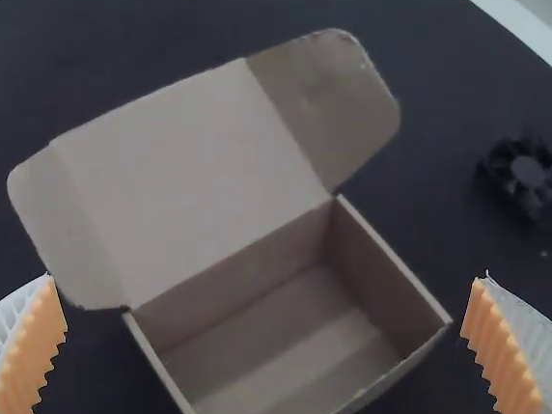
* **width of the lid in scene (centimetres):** 12.6
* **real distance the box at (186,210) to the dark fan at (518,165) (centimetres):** 33.8
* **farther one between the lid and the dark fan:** dark fan
